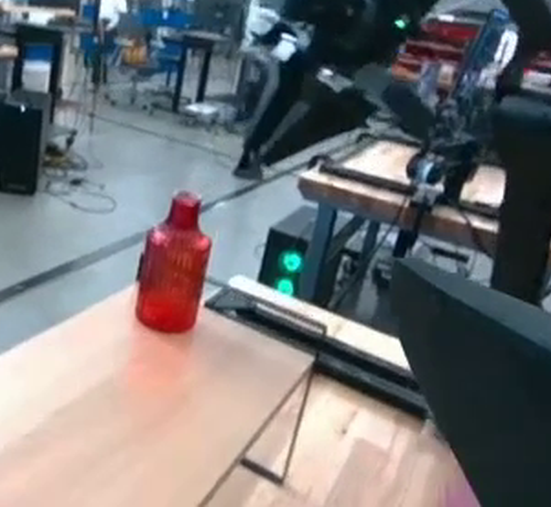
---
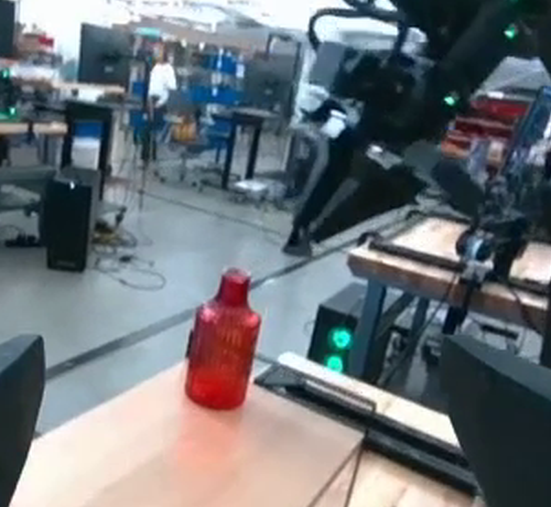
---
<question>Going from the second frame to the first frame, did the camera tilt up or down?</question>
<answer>down</answer>
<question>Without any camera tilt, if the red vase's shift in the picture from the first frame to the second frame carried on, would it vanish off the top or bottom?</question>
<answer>bottom</answer>
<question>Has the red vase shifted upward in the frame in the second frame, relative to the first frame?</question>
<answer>no</answer>
